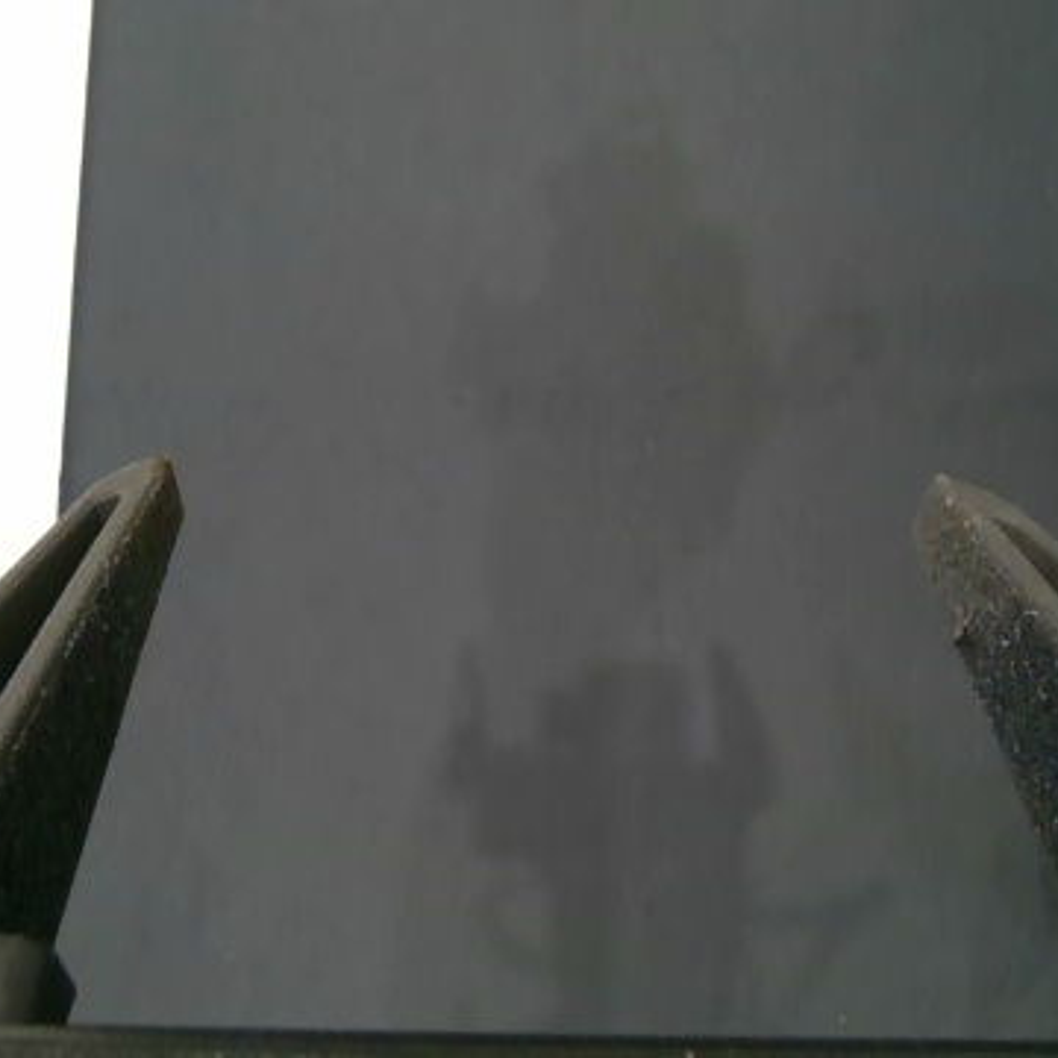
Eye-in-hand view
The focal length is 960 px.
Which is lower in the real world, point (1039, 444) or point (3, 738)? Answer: Point (1039, 444).
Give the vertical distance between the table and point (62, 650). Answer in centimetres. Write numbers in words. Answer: Thirty-four centimetres.
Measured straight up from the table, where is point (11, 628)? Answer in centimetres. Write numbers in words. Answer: Thirty-four centimetres.
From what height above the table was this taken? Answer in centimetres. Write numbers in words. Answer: Forty-two centimetres.
